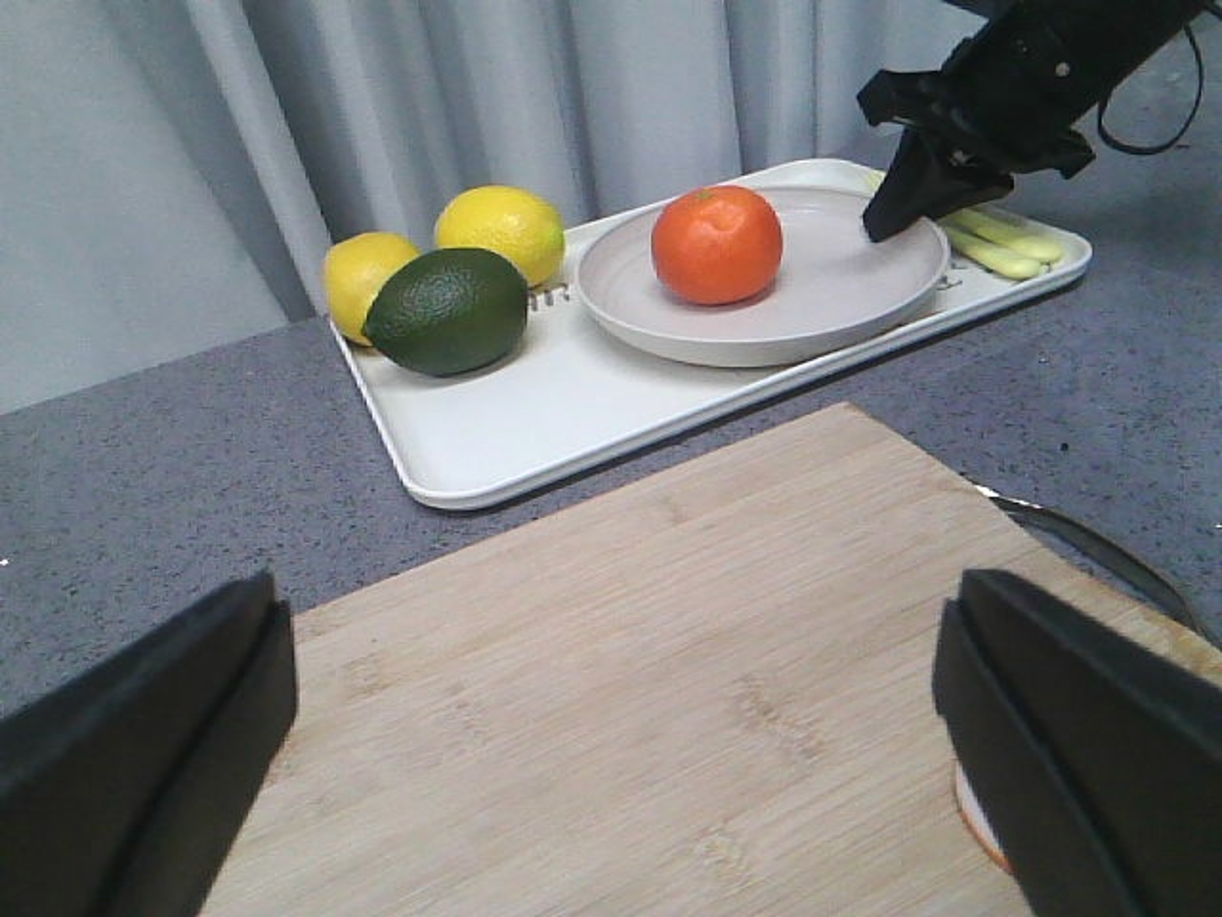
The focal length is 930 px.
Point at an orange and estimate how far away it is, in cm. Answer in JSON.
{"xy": [715, 243], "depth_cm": 48.3}
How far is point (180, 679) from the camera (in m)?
0.076
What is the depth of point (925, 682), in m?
0.267
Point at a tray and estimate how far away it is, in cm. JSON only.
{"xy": [579, 400], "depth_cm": 46.2}
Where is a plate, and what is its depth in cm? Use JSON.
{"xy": [846, 287], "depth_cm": 52.2}
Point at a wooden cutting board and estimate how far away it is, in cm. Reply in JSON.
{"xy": [652, 702], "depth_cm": 27.6}
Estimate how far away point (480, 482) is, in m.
0.413
